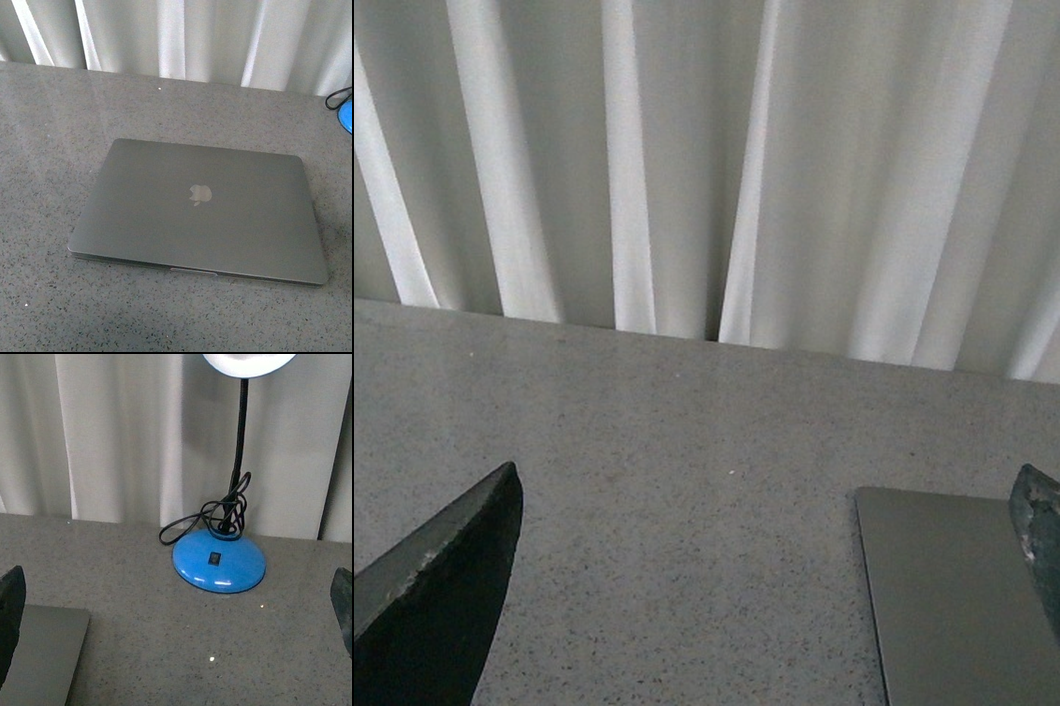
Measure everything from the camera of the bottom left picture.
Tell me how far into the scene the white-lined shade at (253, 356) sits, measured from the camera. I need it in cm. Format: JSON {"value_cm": 39.9}
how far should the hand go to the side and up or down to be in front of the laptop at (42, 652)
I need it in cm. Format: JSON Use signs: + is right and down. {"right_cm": -12.1, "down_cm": 29.9}
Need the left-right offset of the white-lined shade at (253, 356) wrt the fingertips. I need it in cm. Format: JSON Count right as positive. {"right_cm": 11.1}
